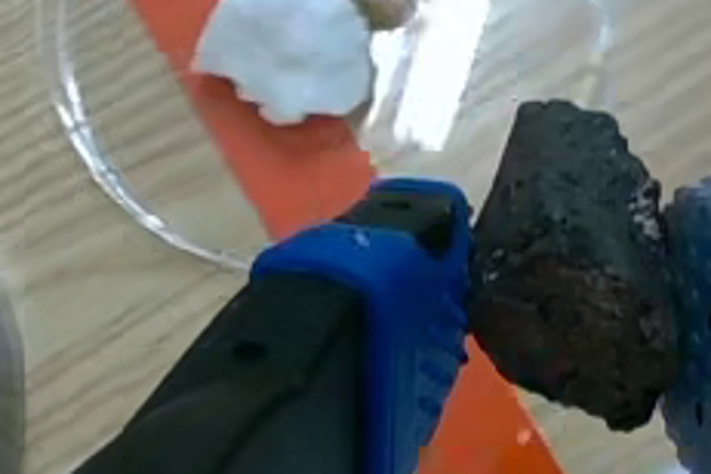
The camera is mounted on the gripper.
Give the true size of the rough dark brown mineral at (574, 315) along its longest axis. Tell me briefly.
close to 1.5 inches
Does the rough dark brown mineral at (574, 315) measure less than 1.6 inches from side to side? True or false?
True.
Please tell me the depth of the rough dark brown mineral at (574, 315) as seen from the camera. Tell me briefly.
It's roughly 5.3 inches from the lens.
